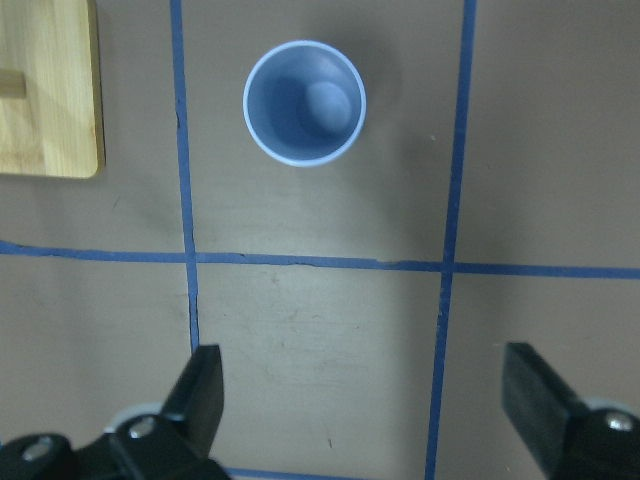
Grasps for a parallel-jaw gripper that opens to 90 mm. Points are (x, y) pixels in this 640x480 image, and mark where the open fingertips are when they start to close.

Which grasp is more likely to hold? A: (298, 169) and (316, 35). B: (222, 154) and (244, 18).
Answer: A

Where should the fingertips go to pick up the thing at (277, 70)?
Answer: [[296, 171], [322, 32]]

